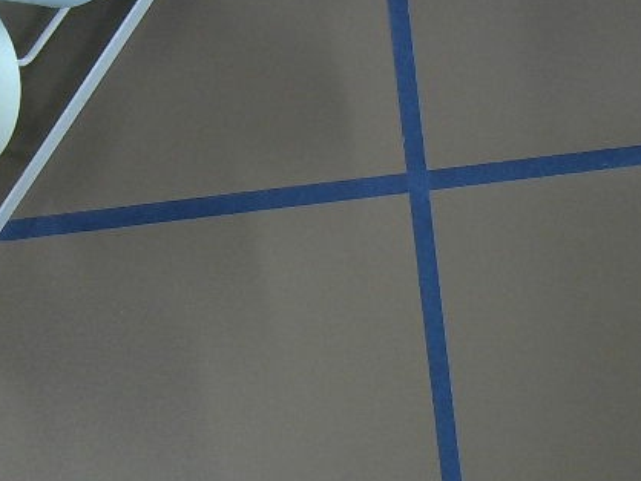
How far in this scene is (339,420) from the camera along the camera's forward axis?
0.357 metres

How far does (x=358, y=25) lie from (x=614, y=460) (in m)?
0.252

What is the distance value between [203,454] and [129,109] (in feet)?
0.571

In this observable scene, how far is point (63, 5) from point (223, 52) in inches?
3.67

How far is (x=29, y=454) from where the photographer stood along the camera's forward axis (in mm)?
361

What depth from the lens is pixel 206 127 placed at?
1.141 feet

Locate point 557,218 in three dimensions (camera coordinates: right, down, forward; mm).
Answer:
(117, -11, 348)

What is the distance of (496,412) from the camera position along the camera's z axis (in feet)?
1.167

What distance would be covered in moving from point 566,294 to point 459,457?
3.84 inches

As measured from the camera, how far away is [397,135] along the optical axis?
346mm

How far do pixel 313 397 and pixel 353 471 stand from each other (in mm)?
42

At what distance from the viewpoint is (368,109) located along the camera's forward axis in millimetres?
346

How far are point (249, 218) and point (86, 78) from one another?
101 millimetres

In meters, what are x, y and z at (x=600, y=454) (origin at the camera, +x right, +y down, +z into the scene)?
(0.141, 0.108, 0.356)

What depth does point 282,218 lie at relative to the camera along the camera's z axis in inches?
13.80

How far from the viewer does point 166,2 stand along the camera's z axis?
1.127ft

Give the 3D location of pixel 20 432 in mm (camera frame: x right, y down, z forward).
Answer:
(-149, 95, 360)

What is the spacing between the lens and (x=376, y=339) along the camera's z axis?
0.354 metres
